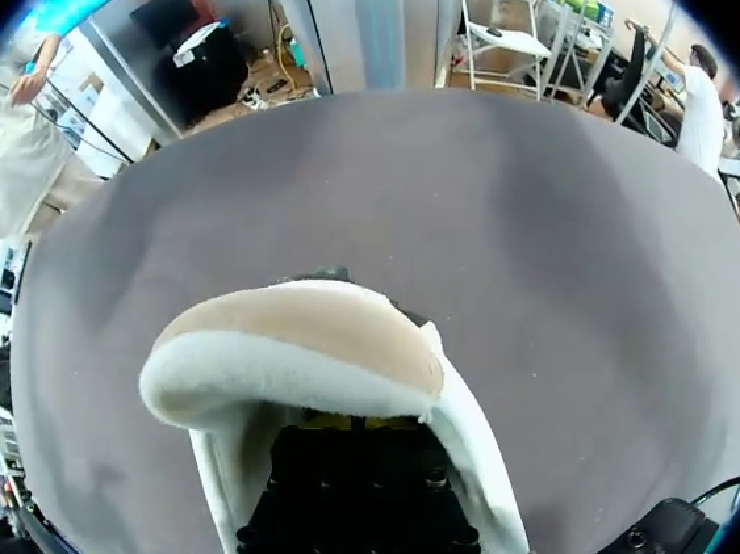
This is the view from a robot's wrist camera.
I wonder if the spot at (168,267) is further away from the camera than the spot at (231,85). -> No
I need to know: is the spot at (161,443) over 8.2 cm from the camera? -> Yes
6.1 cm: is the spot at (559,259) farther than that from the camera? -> Yes
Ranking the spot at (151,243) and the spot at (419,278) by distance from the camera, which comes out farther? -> The spot at (151,243)
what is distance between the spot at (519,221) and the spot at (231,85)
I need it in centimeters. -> 204.4 cm
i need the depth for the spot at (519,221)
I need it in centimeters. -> 15.9 cm
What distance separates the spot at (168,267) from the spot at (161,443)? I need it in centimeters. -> 13.3 cm
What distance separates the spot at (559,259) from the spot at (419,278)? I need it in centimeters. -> 9.5 cm
